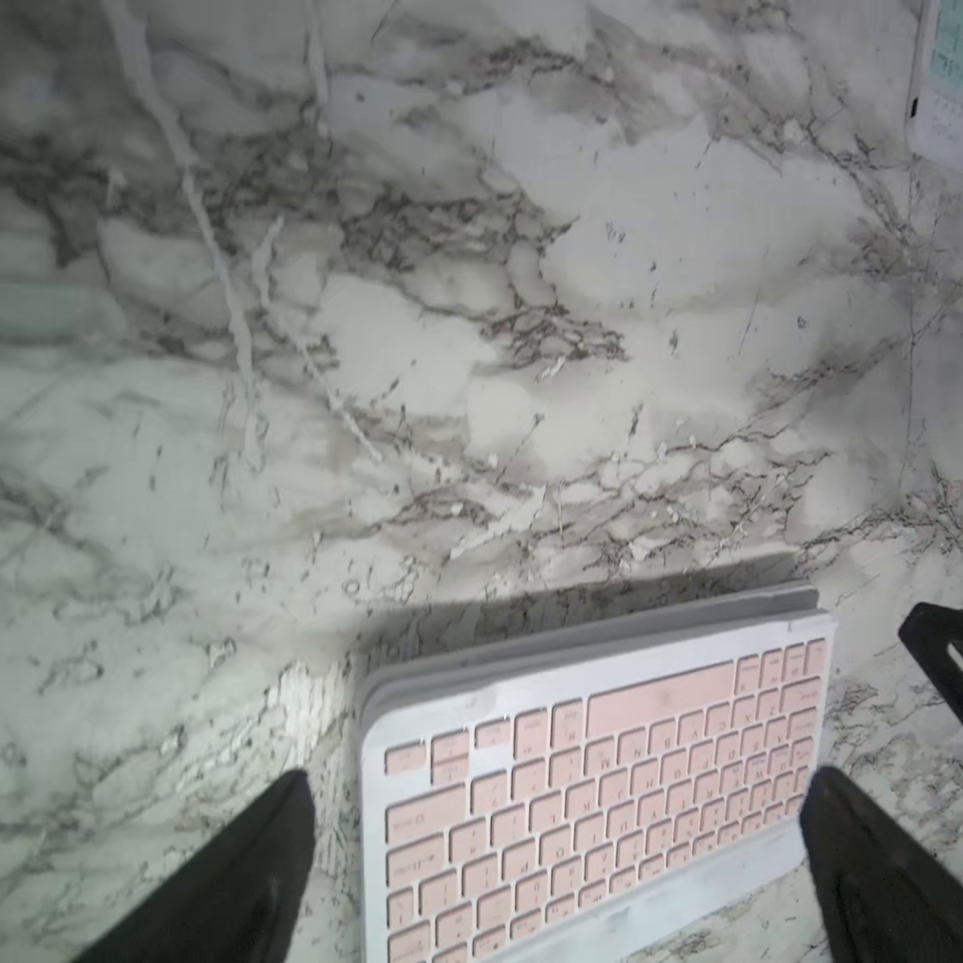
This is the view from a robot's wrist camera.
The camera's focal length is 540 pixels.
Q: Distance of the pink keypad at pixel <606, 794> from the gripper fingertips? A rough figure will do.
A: approx 17 centimeters
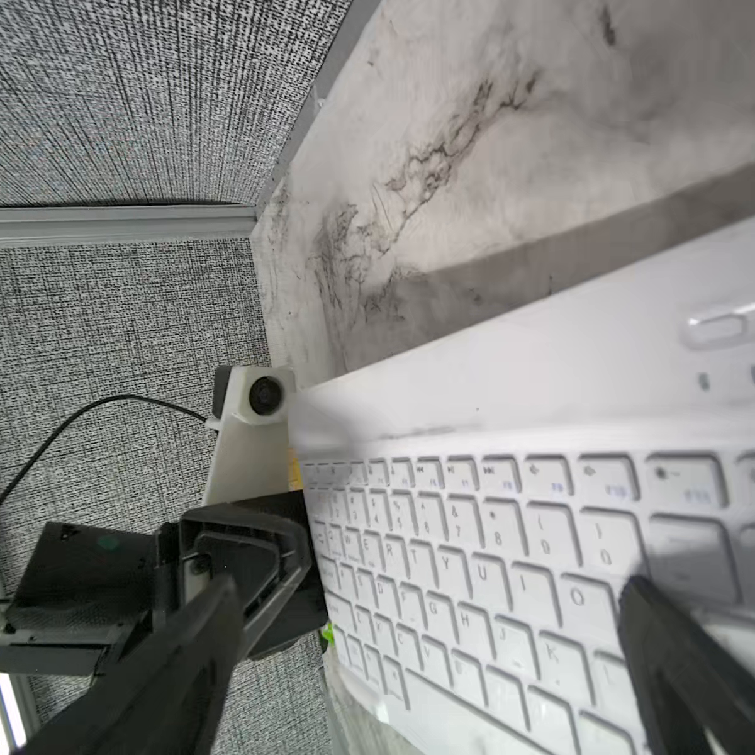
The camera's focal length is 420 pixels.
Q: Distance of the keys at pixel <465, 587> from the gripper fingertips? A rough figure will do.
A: approx 4 centimeters
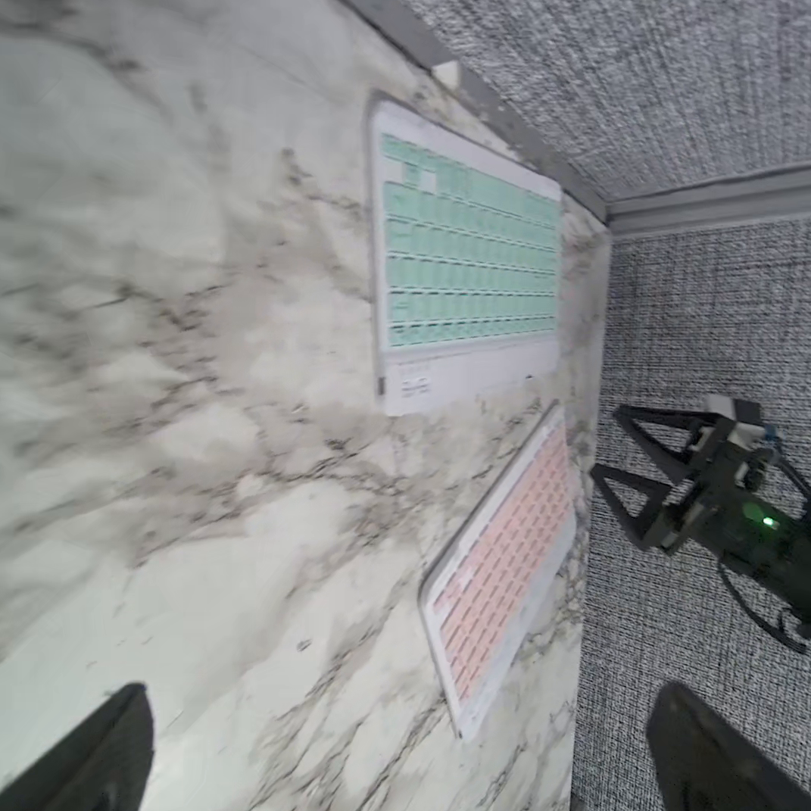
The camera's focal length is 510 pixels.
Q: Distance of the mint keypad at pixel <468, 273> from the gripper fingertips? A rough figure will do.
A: approx 27 centimeters
